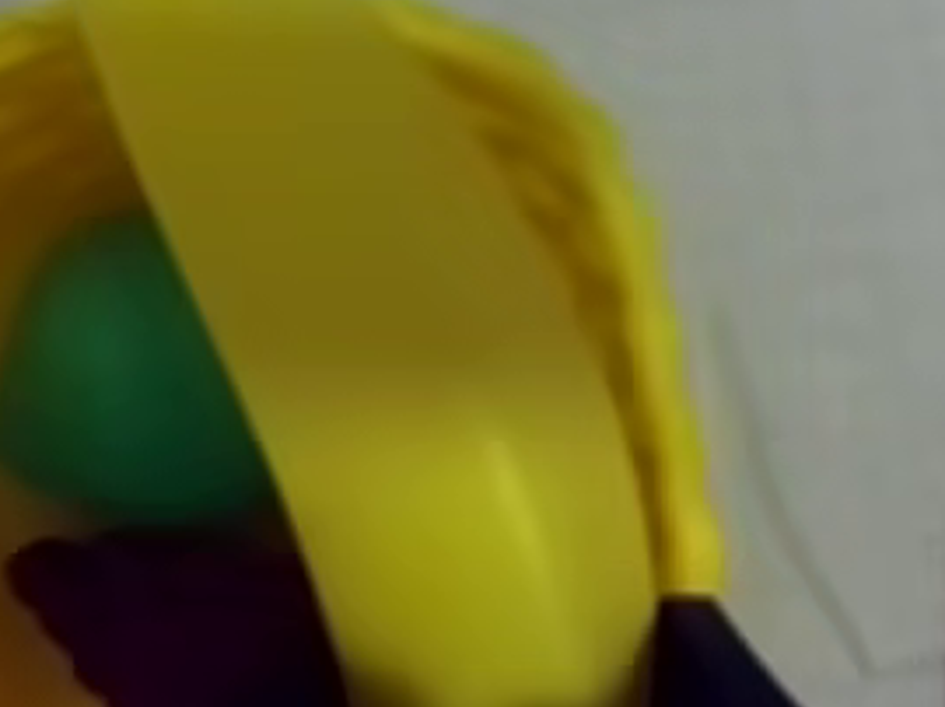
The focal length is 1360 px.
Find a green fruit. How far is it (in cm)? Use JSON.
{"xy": [110, 425], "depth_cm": 26.2}
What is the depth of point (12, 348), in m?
0.273
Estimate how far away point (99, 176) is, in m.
0.261
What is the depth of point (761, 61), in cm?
32.2
